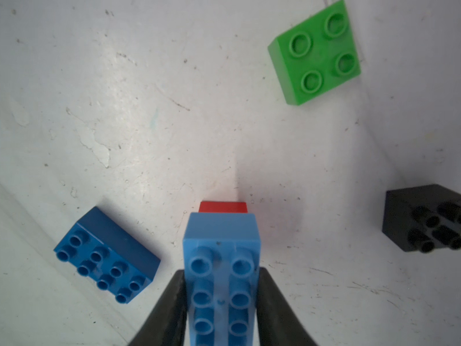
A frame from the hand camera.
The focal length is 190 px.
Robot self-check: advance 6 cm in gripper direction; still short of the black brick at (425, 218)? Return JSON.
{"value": false}

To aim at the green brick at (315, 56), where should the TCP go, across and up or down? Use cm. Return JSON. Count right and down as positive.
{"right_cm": 4.4, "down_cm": -9.1}

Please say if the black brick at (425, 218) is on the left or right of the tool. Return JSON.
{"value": "right"}

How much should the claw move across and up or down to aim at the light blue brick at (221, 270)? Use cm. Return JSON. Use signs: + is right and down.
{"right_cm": 0.0, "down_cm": -2.1}

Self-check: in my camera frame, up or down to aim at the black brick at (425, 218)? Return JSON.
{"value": "up"}

